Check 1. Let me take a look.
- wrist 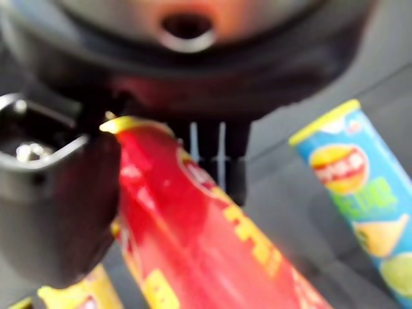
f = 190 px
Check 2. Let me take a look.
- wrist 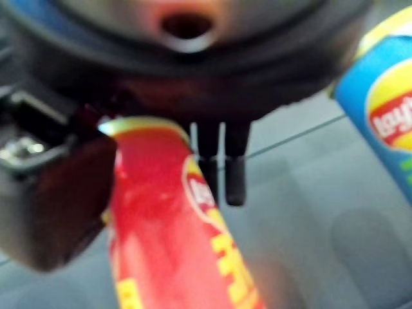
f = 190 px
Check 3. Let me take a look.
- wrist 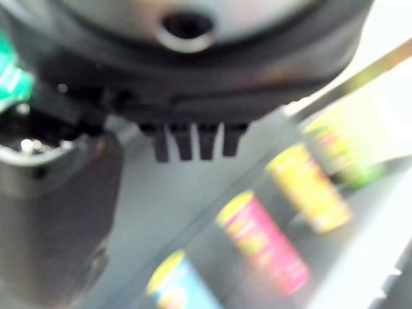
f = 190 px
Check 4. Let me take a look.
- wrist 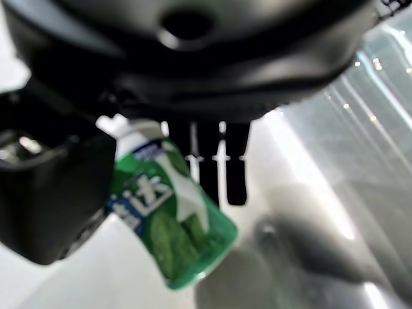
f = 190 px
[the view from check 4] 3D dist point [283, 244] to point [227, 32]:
15 centimetres
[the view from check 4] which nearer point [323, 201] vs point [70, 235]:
Point [70, 235]
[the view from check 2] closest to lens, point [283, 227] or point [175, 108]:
Point [175, 108]
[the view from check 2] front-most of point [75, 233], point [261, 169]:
Point [75, 233]
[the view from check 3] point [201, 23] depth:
4 centimetres
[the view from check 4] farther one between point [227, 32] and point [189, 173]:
Point [189, 173]
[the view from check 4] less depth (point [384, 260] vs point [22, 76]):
Point [384, 260]
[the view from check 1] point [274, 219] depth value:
32 centimetres
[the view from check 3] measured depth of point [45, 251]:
7 centimetres
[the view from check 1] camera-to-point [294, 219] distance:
31 centimetres
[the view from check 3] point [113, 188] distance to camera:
8 centimetres
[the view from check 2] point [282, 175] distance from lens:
24 centimetres
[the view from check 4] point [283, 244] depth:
15 centimetres
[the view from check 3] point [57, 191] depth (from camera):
6 centimetres
